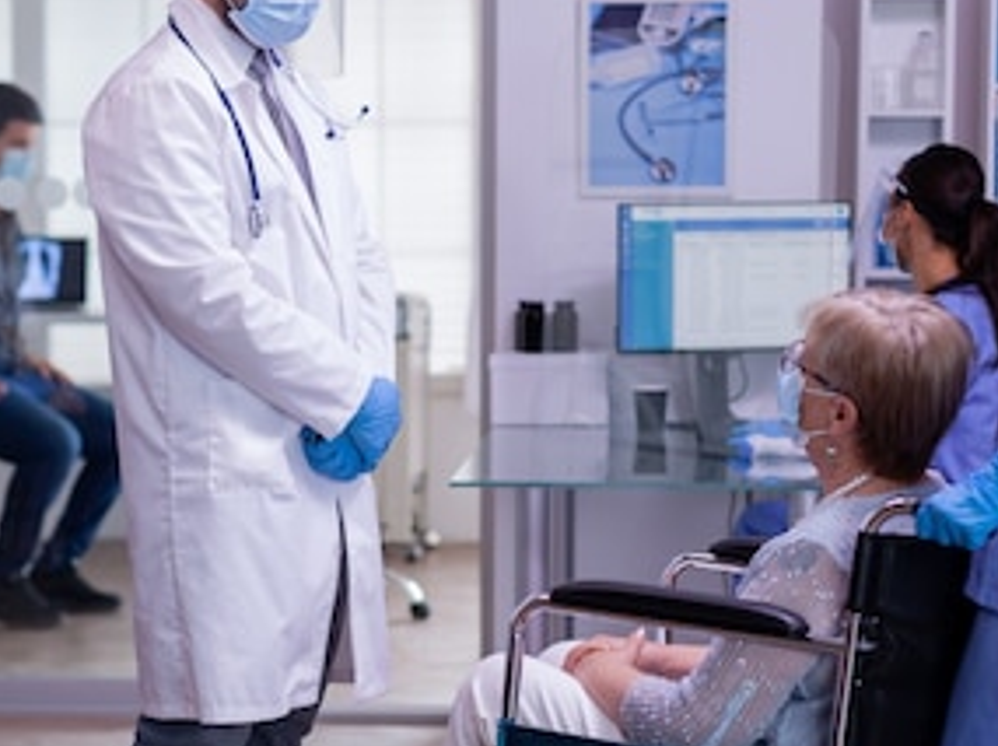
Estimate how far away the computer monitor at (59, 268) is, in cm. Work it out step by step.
Edges: (53, 236), (53, 311)
Real size ~ 14.9 cm
Size in pixels = 311 - 236 = 75 px
Focal length ~ 3080 px
Distance = focal length * real size / size in pixels = 3080 * 14.9 / 75 = 611.9 cm
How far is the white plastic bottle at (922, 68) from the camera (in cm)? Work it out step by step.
Edges: (923, 29), (921, 109)
Real size ~ 15.8 cm
Size in pixels = sqrt((923 - 921)**2 + (109 - 29)**2) = 80 px
Distance = focal length * real size / size in pixels = 3080 * 15.8 / 80 = 608.3 cm
